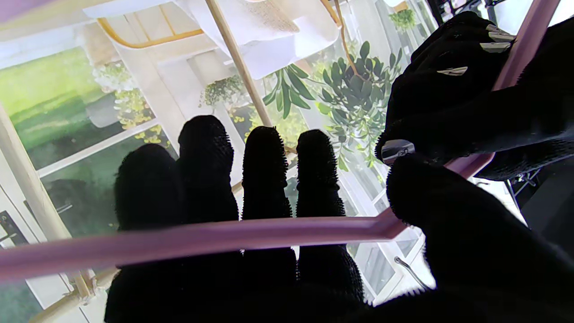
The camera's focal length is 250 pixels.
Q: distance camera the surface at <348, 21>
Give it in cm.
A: 66.4 cm
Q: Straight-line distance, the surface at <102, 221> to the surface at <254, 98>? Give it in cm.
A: 34.8 cm
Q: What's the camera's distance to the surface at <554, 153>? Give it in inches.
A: 4.5 in
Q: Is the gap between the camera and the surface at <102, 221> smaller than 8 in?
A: no
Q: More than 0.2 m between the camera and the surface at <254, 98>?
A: yes
